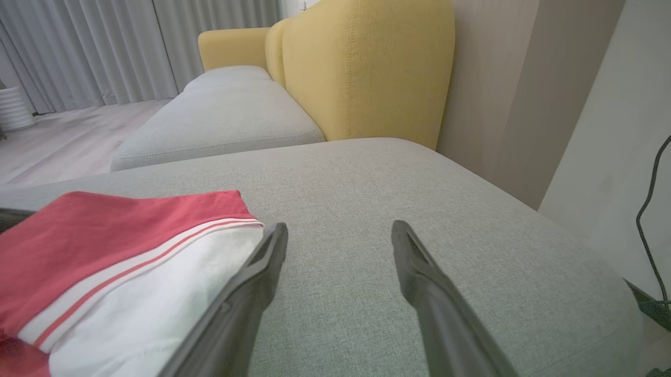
What's the depth of point (357, 201) in this frame?
A: 0.32 meters
B: 0.05 meters
C: 0.09 meters
D: 0.17 meters
Answer: A
Distance between point (554, 46) and point (357, 201) please
A: 0.20 meters
B: 0.34 meters
C: 0.57 meters
D: 0.97 meters
Answer: C
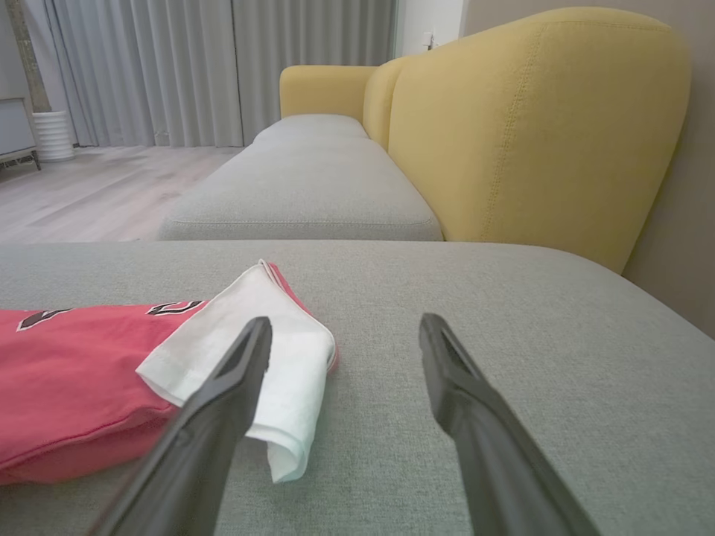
What's the depth of point (130, 114) in this frame?
A: 0.37 meters
B: 0.79 meters
C: 1.67 meters
D: 3.55 meters
Answer: D
Distance between point (27, 115) and point (585, 248) please
A: 0.86 meters
B: 3.47 meters
C: 1.73 meters
Answer: B
